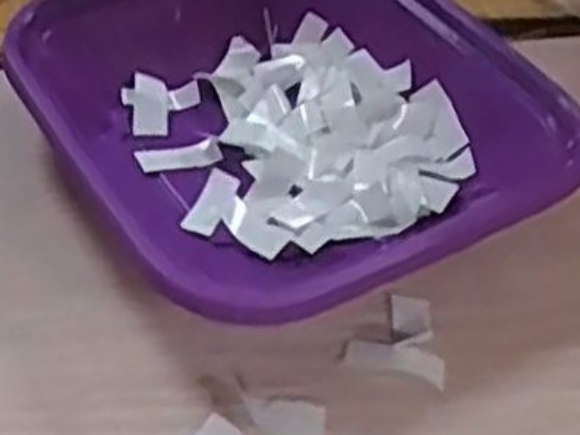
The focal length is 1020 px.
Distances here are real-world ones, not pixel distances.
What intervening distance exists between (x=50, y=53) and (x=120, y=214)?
7.4cm

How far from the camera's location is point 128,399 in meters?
0.332

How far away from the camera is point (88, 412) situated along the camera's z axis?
1.067 feet

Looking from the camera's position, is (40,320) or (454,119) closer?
(40,320)

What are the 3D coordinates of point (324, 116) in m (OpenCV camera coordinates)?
(0.014, -0.042, 0.429)

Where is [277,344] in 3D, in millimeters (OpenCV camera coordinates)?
(-5, 43, 355)

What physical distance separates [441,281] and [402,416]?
6.1 cm

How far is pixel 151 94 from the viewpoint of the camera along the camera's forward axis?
0.422m

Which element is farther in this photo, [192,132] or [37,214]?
[192,132]

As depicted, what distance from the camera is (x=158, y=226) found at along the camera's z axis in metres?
0.376

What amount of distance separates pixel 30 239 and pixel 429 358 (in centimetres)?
14.6

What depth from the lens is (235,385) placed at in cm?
34.1

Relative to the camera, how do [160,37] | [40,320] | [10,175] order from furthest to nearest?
[160,37], [10,175], [40,320]

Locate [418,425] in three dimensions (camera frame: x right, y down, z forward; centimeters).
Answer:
(4.1, 6.6, 34.0)

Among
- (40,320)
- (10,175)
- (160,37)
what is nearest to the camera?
(40,320)

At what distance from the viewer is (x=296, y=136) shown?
418mm

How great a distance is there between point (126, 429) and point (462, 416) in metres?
0.108

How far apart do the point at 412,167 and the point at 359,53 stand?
0.217 ft

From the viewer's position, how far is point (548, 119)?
38.6 cm

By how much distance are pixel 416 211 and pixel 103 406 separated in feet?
0.459

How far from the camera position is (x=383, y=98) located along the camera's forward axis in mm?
429

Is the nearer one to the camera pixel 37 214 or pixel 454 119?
pixel 37 214

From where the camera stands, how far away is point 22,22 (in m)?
0.387
